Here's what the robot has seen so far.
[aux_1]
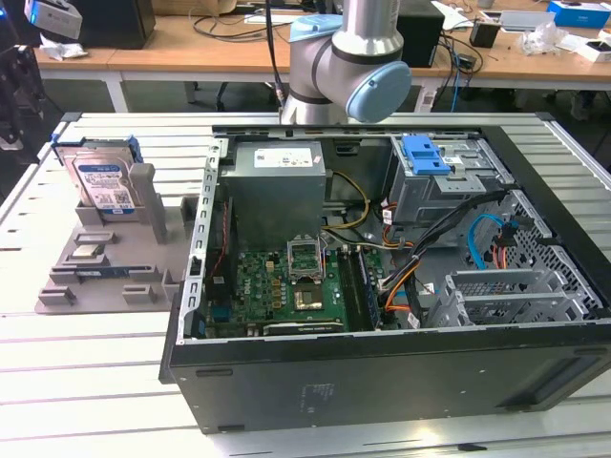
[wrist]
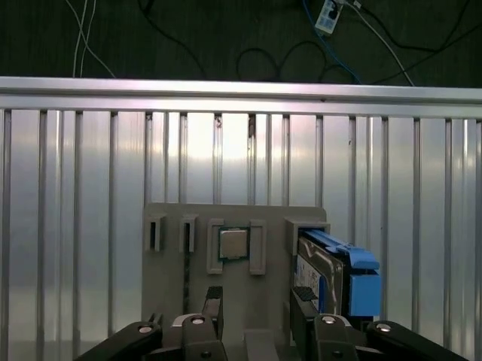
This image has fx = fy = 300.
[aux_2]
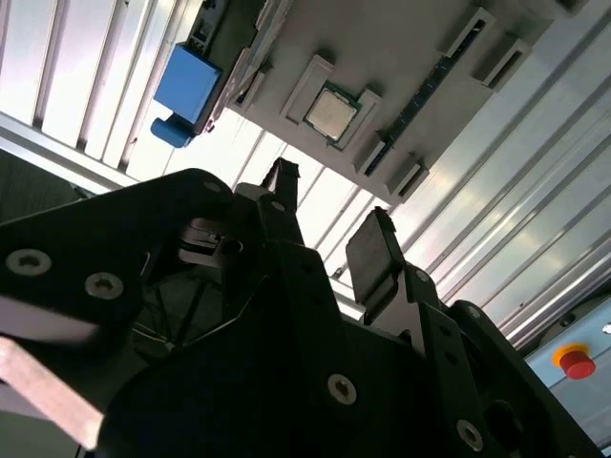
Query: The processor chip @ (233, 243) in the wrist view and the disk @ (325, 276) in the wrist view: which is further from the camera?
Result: the processor chip
